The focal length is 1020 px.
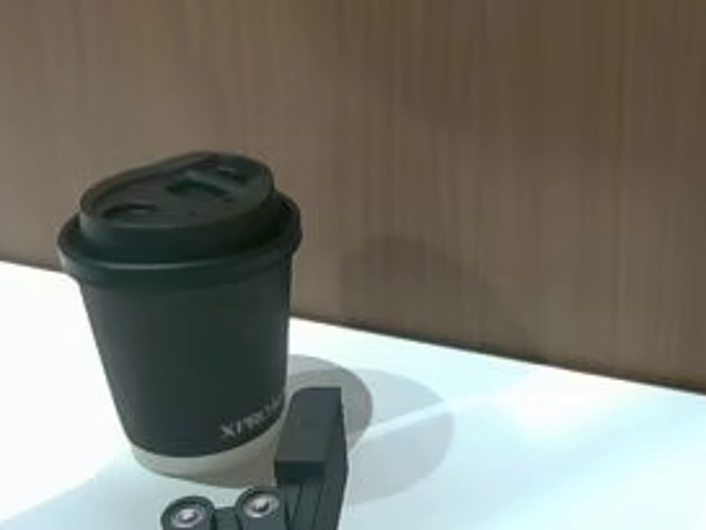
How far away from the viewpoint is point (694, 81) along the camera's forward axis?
383mm

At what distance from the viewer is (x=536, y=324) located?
0.464 m

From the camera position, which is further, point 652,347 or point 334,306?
point 334,306

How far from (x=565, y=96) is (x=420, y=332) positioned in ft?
0.472

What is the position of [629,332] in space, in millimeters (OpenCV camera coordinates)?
(123, 30, 444)

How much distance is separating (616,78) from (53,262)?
0.337m

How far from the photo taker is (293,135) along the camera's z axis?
0.480 meters

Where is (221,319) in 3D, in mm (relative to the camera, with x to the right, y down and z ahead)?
(-46, 19, 374)

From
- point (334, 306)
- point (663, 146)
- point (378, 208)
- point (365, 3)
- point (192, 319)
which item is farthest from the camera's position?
point (334, 306)

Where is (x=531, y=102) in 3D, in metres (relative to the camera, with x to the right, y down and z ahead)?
(0.075, -0.068, 0.418)

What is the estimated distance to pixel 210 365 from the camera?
0.383 meters

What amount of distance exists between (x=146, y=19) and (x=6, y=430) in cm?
19.4

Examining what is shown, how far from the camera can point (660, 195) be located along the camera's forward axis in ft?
1.343

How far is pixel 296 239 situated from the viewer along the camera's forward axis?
1.273 ft

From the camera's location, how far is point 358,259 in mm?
495

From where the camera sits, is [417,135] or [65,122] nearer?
[417,135]

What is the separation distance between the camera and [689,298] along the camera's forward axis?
1.391 ft

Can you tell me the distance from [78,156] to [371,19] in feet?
0.624

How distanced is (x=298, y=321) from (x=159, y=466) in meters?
0.132

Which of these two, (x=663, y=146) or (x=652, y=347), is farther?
(x=652, y=347)

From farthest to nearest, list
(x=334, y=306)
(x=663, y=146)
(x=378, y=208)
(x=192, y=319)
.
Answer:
(x=334, y=306) > (x=378, y=208) > (x=663, y=146) > (x=192, y=319)

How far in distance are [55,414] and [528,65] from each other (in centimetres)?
24.9

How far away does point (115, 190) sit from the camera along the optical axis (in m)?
0.399
